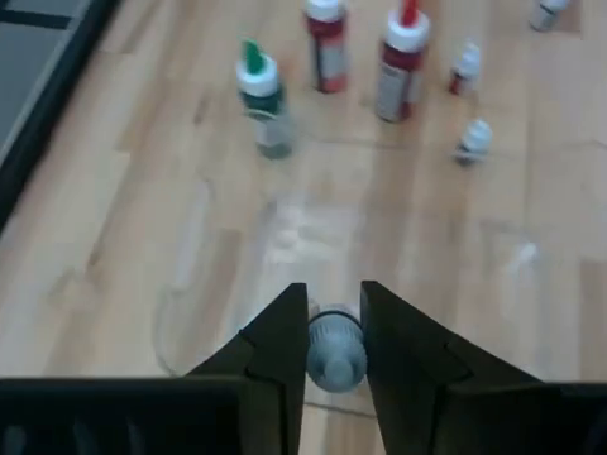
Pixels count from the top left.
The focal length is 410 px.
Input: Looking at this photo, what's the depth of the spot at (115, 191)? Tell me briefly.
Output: Close to 0.378 meters.
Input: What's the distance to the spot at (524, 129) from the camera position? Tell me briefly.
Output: 0.363 meters, roughly.
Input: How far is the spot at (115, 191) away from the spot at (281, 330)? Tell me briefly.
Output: ~0.351 meters
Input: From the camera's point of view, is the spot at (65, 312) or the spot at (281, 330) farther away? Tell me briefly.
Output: I think the spot at (65, 312).
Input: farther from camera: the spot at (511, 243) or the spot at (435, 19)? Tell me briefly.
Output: The spot at (435, 19) sits farther back.
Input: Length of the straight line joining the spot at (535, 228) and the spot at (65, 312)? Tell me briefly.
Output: Approximately 0.394 meters.
